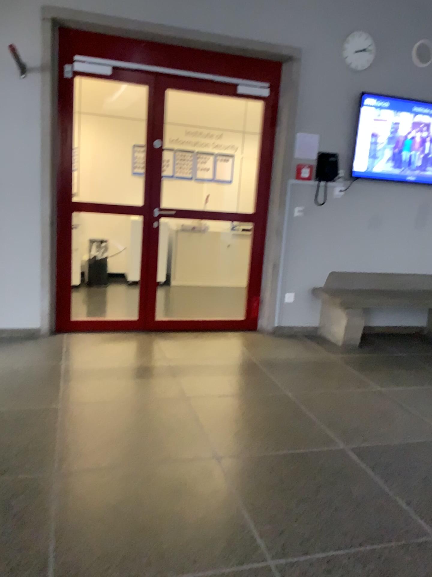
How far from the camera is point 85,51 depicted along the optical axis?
144 inches

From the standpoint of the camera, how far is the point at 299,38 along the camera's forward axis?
4020 millimetres

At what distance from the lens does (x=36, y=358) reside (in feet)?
10.9

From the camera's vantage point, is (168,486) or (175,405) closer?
(168,486)

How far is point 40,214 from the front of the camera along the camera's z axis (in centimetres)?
371

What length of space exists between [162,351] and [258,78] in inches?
95.4

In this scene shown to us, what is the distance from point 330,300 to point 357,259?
58 centimetres

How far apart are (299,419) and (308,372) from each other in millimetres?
805

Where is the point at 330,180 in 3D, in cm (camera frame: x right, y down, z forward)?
(105, -92, 431)

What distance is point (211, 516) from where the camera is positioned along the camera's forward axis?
1.84 metres

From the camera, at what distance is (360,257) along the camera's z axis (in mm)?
4590

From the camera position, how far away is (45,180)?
3.67 m

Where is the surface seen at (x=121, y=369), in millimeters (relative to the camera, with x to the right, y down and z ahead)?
(-641, 597, 3258)

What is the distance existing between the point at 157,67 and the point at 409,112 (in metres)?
2.30

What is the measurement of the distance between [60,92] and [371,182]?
110 inches

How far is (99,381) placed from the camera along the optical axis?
304 centimetres

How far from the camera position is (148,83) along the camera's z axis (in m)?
3.85

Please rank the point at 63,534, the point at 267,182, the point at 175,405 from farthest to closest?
the point at 267,182, the point at 175,405, the point at 63,534

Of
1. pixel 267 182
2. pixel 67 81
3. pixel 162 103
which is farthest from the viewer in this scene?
pixel 267 182

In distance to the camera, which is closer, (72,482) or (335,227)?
(72,482)

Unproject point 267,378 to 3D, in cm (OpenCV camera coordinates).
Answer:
(36, 66, 328)

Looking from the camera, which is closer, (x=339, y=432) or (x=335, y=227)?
(x=339, y=432)

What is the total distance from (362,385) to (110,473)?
6.30 feet
